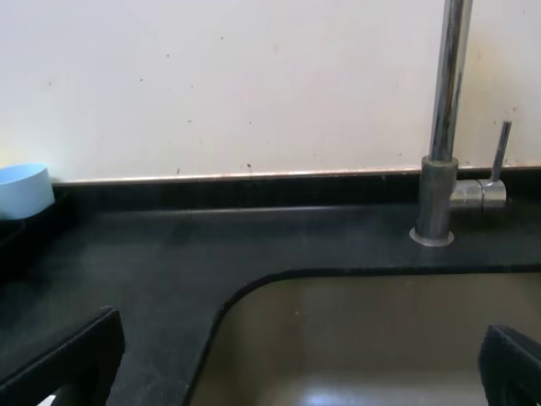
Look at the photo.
Forward gap along the tool axis between gripper tips and the faucet seen at <445, 124> in metres? Just the number.
0.292
does the tool need to go right to center on the faucet seen at <445, 124>
(yes/no)
Yes.
